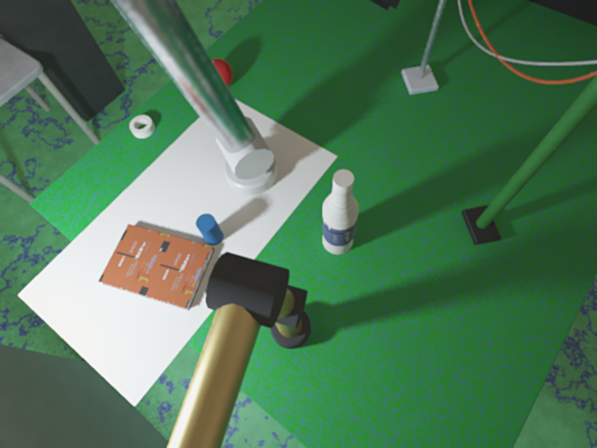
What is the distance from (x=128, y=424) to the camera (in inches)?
46.40

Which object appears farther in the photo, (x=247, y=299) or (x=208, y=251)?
(x=208, y=251)

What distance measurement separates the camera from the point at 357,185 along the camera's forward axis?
2.725 ft

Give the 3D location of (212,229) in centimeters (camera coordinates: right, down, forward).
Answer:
(-16.1, 1.0, 73.0)

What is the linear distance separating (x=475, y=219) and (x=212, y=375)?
62.8 centimetres

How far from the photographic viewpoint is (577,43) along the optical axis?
970 mm

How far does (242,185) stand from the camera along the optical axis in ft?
2.640

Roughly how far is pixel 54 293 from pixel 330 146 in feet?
2.097

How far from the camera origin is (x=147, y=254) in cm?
76.7

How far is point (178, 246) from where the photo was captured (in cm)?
77.1

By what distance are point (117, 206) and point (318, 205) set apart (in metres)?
0.431

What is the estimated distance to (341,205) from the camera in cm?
61.4

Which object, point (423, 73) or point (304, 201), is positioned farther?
point (423, 73)

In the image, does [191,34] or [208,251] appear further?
[208,251]

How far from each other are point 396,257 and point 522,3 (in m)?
0.818

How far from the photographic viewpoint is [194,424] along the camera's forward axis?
0.303m

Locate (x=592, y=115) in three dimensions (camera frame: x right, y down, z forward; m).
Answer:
(0.657, -0.243, 0.875)
